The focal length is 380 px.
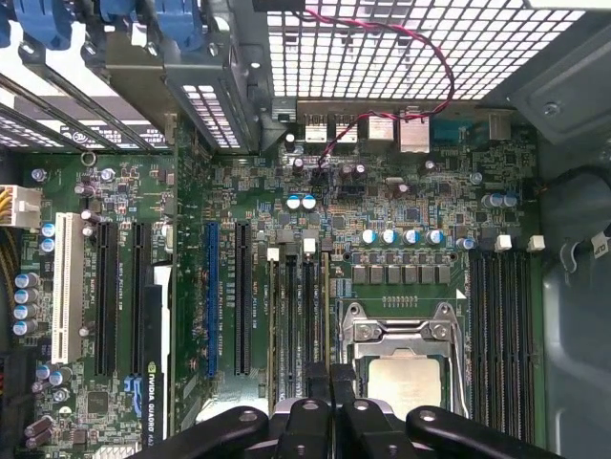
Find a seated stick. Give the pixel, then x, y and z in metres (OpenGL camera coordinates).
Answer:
(326, 314), at (0.014, -0.047, -0.227)

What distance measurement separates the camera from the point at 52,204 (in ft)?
0.750

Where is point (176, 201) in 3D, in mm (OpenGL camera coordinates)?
(-54, 14, -160)

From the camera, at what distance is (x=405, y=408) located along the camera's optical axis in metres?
0.221

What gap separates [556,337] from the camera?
230 millimetres

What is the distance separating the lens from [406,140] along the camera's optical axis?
209 mm

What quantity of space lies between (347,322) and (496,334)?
0.300 feet

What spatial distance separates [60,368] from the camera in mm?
222

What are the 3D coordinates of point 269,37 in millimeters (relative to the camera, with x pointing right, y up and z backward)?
(-13, 74, -142)

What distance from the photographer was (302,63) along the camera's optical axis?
0.162m

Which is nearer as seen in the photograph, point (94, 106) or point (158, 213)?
point (94, 106)

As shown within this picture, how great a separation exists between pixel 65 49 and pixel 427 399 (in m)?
0.241

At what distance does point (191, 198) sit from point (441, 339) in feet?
0.541

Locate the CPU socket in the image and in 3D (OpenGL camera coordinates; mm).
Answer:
[401, 358], at (58, -73, -224)

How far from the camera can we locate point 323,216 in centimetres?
23.4

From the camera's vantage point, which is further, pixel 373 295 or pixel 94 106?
pixel 373 295

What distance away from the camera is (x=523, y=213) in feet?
0.783

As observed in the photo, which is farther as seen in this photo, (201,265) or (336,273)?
(336,273)
